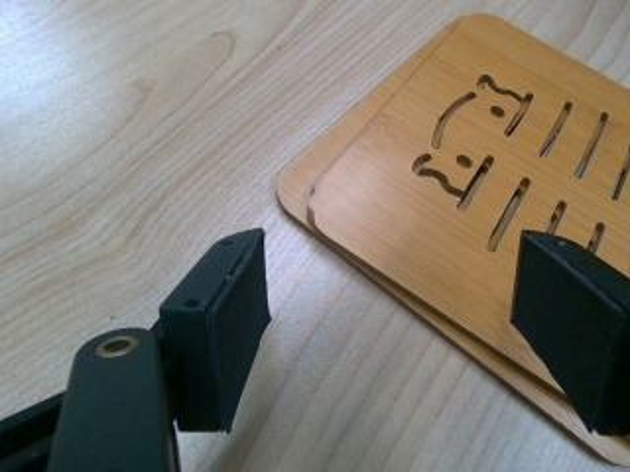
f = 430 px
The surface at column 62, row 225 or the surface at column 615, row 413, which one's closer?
surface at column 615, row 413
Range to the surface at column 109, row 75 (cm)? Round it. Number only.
16
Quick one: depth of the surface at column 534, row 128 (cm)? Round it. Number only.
16
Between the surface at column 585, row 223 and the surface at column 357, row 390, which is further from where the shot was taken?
surface at column 585, row 223
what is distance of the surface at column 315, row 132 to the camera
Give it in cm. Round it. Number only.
16
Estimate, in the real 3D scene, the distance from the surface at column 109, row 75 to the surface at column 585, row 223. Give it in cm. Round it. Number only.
18
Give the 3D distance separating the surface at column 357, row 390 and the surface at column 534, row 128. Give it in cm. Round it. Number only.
12
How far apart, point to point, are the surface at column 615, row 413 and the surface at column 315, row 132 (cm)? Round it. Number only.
13
